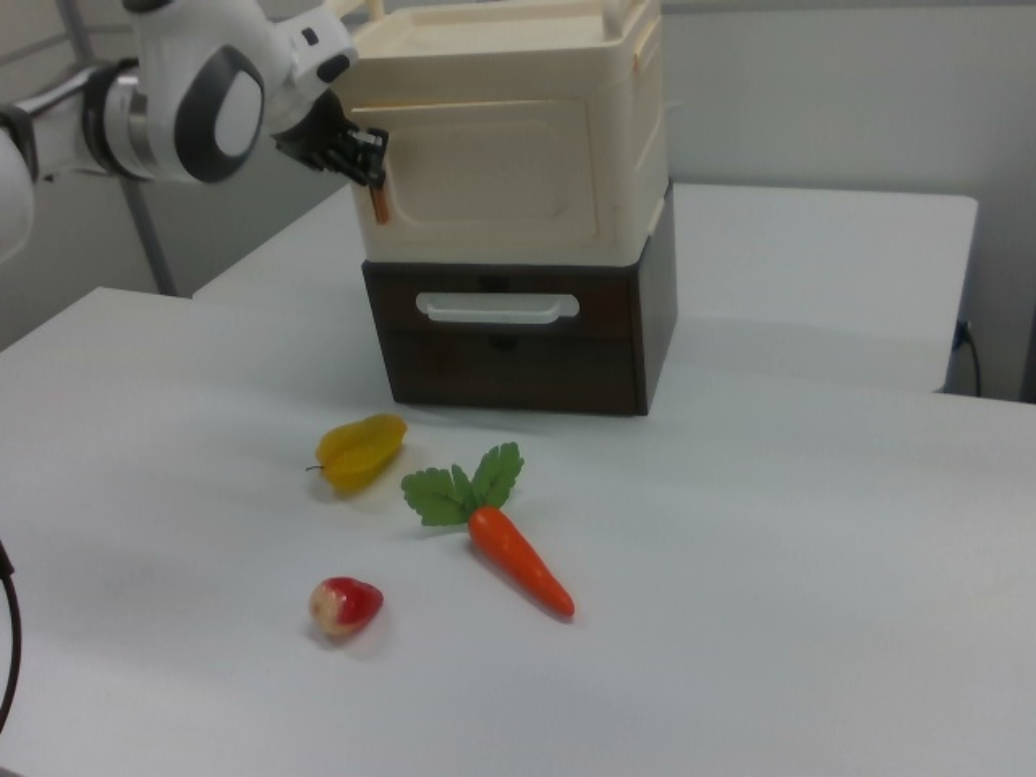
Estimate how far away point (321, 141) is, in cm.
97.7
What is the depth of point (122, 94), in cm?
81.6
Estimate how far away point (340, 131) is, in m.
0.989
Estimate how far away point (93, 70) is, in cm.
84.8
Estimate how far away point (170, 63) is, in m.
0.793
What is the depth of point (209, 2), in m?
0.797
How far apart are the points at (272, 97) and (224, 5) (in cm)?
10.1
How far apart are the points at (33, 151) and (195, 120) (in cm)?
13.0
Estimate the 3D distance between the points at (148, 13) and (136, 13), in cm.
1.2
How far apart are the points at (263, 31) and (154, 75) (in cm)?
10.8
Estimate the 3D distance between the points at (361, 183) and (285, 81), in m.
0.231
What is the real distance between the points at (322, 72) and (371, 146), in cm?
11.1
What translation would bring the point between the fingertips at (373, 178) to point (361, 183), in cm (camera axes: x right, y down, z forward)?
-1.3, 0.6, -0.2
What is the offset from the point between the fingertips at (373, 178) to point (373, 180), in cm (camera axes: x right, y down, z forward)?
0.4, 0.7, -2.6
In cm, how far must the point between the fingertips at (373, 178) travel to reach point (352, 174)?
3.0
